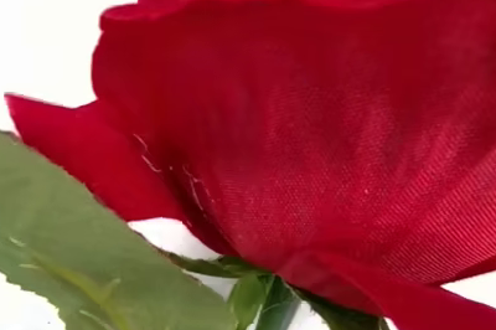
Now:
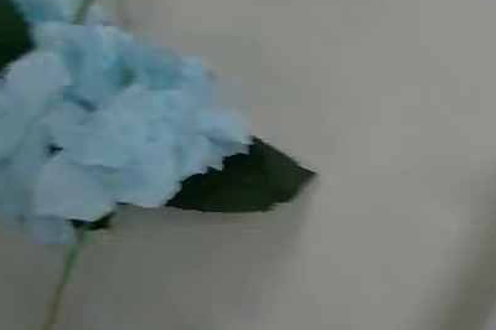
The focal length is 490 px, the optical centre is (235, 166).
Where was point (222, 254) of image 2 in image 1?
out of view
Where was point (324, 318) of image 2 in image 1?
out of view
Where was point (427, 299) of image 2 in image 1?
out of view
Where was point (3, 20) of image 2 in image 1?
out of view
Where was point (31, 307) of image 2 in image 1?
out of view
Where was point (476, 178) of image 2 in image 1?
out of view
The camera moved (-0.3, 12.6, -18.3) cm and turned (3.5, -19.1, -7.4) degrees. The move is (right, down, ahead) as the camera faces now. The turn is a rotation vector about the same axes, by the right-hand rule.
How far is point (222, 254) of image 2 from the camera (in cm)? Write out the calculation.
In image 1: out of view, so can't triangulate
Depth by eye ≈ 30.3 cm
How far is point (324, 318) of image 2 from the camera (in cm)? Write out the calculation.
In image 1: out of view, so can't triangulate
Depth by eye ≈ 28.0 cm
